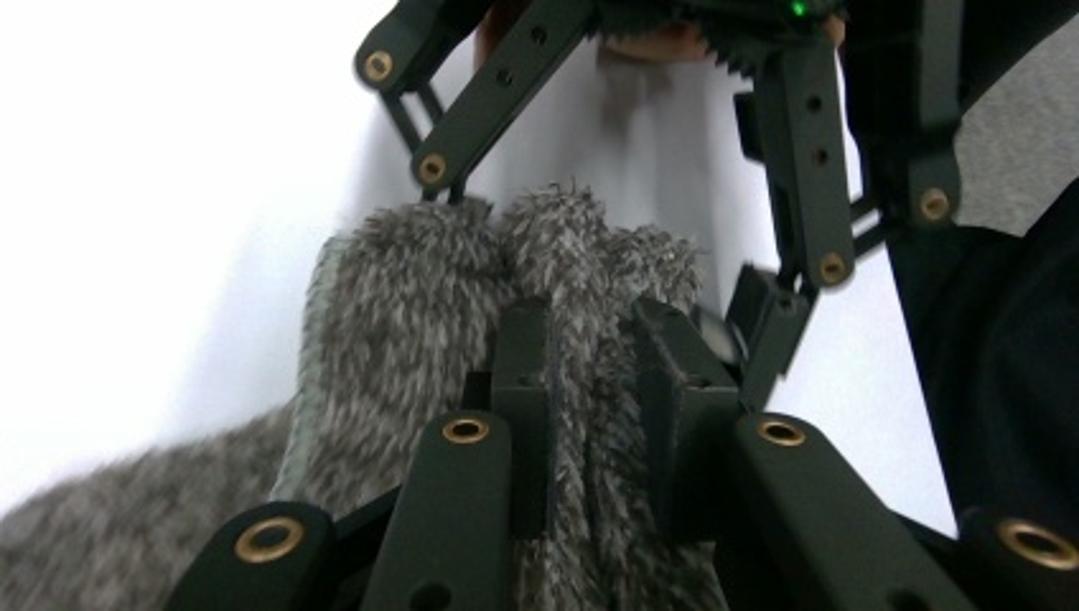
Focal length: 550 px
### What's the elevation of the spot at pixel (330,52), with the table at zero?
0.0 centimetres.

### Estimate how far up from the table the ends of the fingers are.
3.8 centimetres.

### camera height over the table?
14.5 centimetres.

